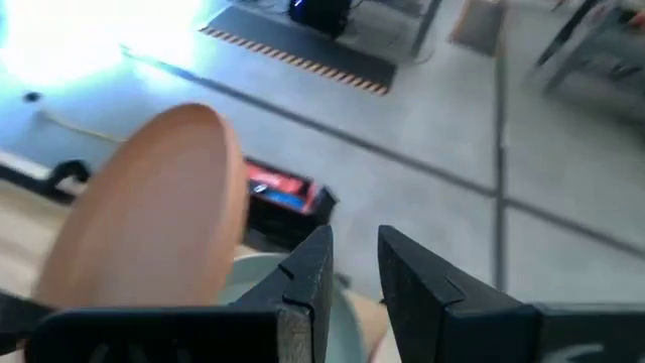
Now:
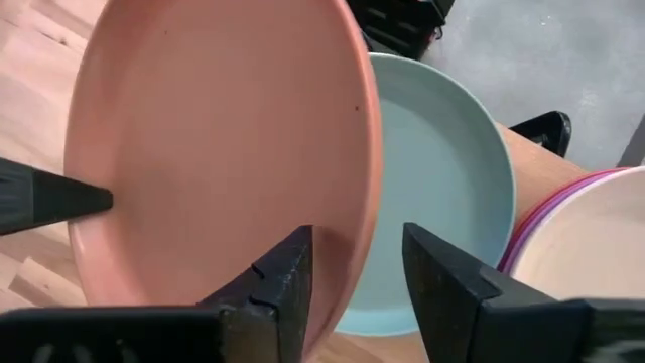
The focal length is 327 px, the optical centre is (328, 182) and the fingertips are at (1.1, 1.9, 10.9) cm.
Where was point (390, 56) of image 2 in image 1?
[269, 255]
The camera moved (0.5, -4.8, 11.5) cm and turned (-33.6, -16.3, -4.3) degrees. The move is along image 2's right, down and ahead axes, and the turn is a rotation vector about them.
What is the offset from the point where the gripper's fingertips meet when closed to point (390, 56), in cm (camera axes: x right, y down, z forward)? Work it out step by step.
Match in image 1: (269, 255)
Lens distortion: small, but the parallax is too slight for a reliable depth
Depth ≈ 22.1 cm
Right of the camera = (x - centre x) · depth / focal length = (390 - 328) · 22.1 / 327 = 4.2 cm
Down from the camera = (y - centre y) · depth / focal length = (56 - 182) · 22.1 / 327 = -8.5 cm
Offset = (right, down, depth) - fingertips = (4.2, -8.5, 22.1) - (1.1, 1.9, 10.9) = (3.1, -10.4, 11.2) cm
Is that point where the fingertips would close? no
